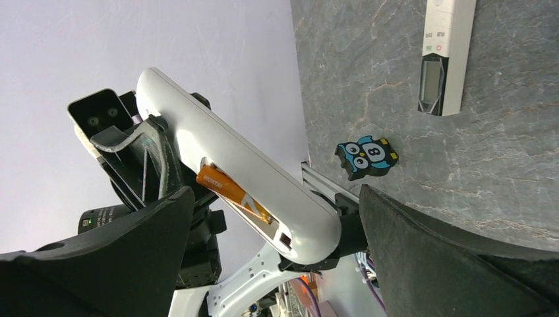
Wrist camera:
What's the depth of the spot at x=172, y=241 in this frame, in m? Estimated at 0.118 m.
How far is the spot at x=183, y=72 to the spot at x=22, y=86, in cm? It's about 31.3 cm.
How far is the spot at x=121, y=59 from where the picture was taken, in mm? Roughly 597 mm.
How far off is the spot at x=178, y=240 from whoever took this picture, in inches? 4.9 in, roughly.
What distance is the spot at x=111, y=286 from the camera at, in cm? 7.6 cm from the camera.
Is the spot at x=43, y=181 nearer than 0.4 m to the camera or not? No.
